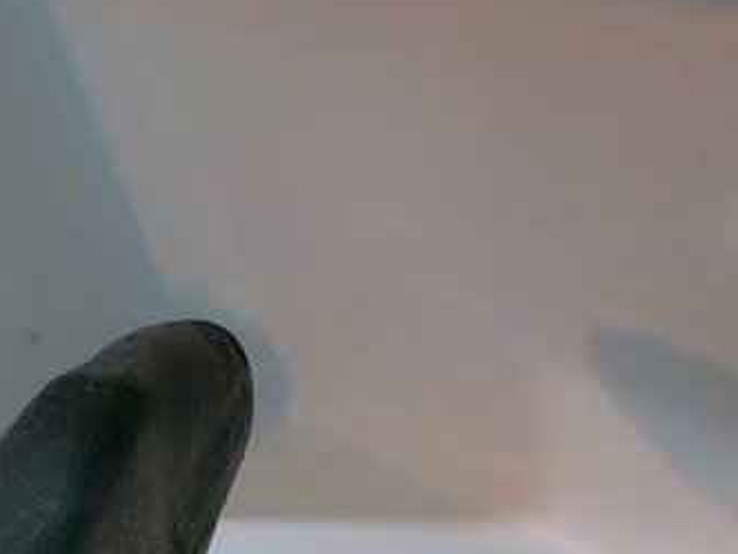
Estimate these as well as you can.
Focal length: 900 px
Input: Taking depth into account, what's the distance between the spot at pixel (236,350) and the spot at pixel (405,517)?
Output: Approximately 13.3 centimeters.
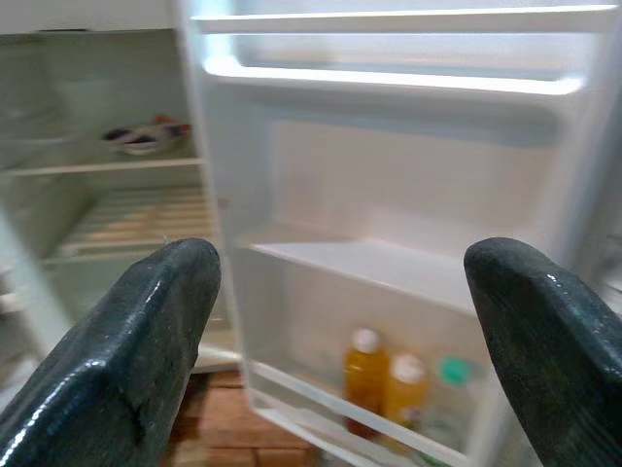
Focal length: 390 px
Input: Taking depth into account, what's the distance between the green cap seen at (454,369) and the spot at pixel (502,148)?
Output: Approximately 26.8 centimeters.
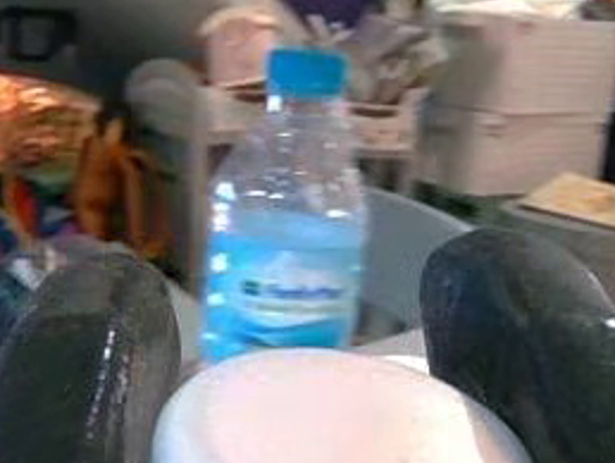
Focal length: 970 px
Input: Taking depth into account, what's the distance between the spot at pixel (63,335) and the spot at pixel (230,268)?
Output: Approximately 28.8 centimeters.
